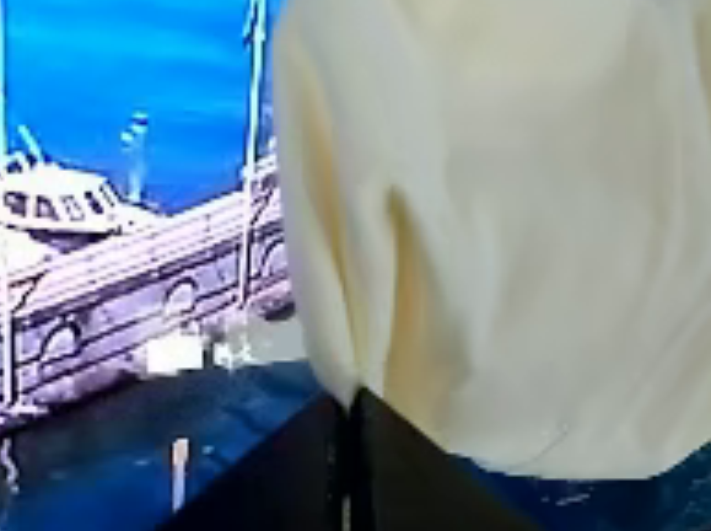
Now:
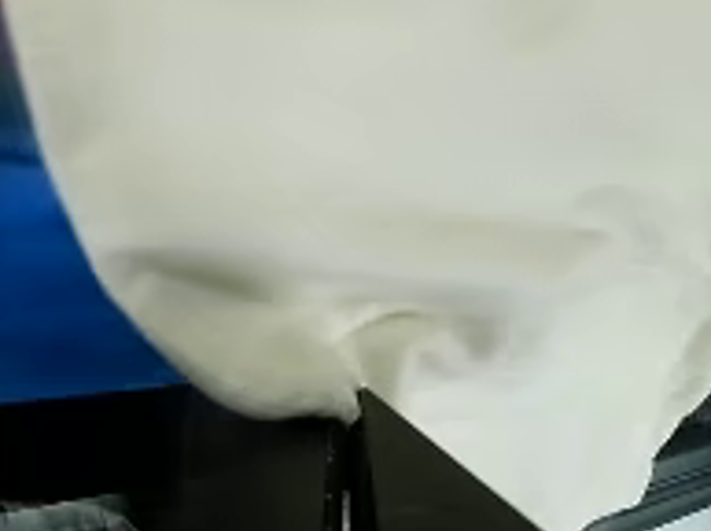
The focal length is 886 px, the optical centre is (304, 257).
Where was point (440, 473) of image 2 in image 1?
on the gripper
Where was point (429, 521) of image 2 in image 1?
on the gripper
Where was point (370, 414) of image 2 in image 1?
on the gripper
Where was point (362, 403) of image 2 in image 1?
on the gripper
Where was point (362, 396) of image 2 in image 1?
on the gripper
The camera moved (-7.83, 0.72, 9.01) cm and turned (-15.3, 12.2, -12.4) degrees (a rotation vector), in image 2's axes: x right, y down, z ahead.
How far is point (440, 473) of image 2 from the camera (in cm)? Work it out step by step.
Match in image 1: it moves with the camera, so can't triangulate
Depth by eye ≈ 12.4 cm
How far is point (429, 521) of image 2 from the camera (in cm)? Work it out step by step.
Match in image 1: it moves with the camera, so can't triangulate
Depth by eye ≈ 10.9 cm
